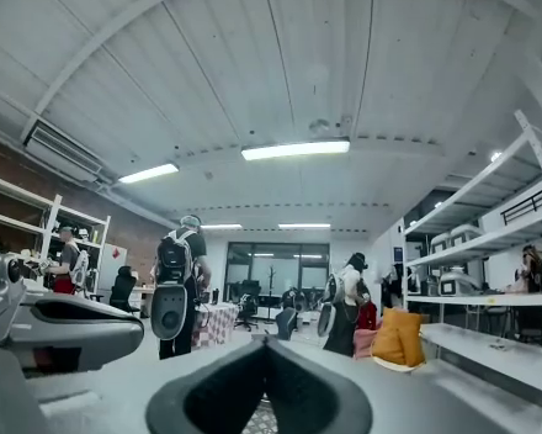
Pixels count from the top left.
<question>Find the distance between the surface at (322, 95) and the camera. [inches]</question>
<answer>Approximately 69.4 in</answer>
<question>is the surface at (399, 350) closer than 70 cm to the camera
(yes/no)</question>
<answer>No</answer>
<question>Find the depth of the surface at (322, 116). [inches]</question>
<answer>Approximately 79.3 in</answer>
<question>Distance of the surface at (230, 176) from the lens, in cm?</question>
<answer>Approximately 329.6 cm</answer>
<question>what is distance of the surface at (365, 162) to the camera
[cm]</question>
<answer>Approximately 262.1 cm</answer>
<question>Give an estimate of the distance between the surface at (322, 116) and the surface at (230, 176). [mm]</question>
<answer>Approximately 1867 mm</answer>
